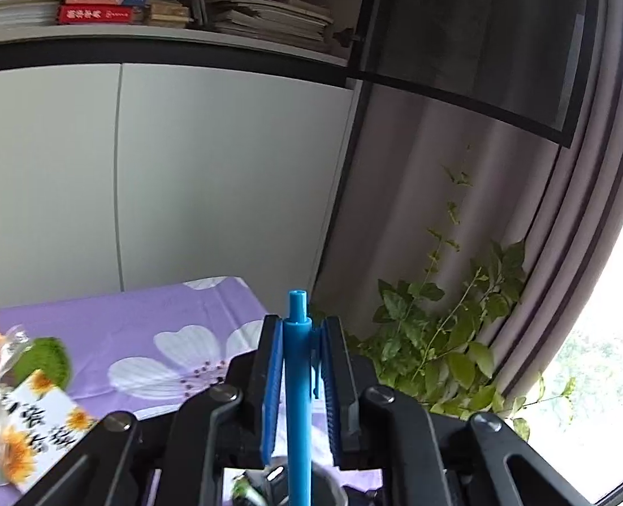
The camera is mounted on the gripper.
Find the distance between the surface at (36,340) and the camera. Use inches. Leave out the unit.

11.2

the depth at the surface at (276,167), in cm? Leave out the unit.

74.4

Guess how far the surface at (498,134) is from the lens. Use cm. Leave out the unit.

56.7

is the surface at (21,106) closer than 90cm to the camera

Yes.

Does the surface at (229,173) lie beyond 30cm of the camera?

Yes.

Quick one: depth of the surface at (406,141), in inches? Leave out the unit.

30.1

